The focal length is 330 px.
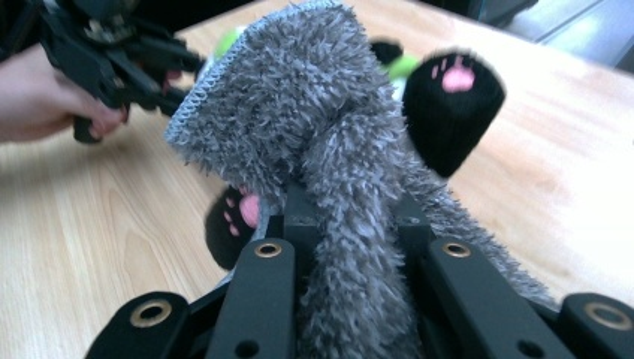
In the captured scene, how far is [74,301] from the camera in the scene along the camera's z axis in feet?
0.762

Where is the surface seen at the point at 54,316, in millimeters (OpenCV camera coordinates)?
(-184, 96, 227)

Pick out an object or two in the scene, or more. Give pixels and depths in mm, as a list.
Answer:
- cloth (299, 112): 93 mm

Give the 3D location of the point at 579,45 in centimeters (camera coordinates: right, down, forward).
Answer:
(118.5, -60.5, 144.5)

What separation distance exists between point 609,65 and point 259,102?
1794mm

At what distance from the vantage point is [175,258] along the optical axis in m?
0.246

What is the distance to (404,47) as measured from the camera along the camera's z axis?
1.321 ft

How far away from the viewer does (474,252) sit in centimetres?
7.1

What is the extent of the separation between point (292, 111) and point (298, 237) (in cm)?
3.7

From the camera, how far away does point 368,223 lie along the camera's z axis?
78mm

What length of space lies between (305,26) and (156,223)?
23.2cm

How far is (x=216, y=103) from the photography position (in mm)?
96

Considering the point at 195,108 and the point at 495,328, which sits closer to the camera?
the point at 495,328

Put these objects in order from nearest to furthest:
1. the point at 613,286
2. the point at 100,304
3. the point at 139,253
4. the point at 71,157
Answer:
the point at 613,286
the point at 100,304
the point at 139,253
the point at 71,157

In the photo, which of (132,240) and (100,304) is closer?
(100,304)

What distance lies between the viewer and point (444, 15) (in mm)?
444

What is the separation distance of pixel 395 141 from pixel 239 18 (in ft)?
1.647

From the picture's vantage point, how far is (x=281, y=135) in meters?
0.095
